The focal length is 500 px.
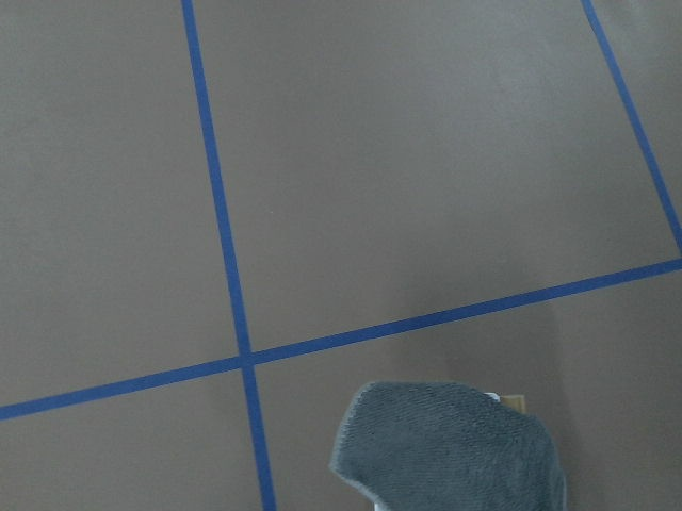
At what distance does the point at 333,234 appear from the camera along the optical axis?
432 mm

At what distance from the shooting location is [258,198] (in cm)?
43.6

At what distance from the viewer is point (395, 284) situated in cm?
42.4

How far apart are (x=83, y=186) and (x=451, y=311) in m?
0.334

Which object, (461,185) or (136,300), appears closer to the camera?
(136,300)

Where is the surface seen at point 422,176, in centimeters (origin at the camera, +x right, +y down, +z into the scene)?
(7.4, -7.5, 45.1)

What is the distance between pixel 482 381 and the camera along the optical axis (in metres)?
0.409

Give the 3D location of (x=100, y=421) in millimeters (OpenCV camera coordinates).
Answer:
(-187, 126, 384)

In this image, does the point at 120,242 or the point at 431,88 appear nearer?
the point at 120,242

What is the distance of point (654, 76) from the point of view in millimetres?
493

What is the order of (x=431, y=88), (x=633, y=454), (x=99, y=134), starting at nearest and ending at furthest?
1. (x=633, y=454)
2. (x=99, y=134)
3. (x=431, y=88)

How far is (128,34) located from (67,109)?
9.3 centimetres

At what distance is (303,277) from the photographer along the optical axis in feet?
1.381

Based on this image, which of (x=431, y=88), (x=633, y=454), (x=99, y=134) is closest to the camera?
(x=633, y=454)

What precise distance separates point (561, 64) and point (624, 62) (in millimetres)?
67

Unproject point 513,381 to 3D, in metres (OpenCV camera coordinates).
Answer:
(0.142, 0.102, 0.411)

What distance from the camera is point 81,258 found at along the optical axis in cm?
41.3

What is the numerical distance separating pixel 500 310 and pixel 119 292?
1.048 feet

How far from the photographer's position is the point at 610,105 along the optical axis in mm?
481

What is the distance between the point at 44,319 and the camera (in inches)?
15.72

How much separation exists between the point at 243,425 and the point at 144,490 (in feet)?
0.282

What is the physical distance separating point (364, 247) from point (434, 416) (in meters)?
0.191

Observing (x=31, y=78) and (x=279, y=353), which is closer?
(x=279, y=353)
